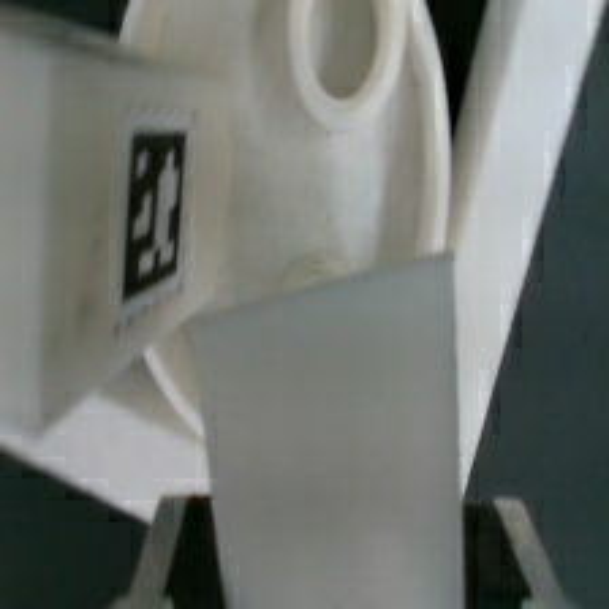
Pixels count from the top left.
Please tell me the depth of the point at (x=80, y=390) as seen from the camera. Give it in cm.
8.0 centimeters
Please tell me the depth of the point at (x=167, y=50) as seen from the camera. Give it in cm.
13.5 centimeters
Please tell me the depth of the point at (x=482, y=69) as seen from the camera. Give it in cm.
13.4 centimeters
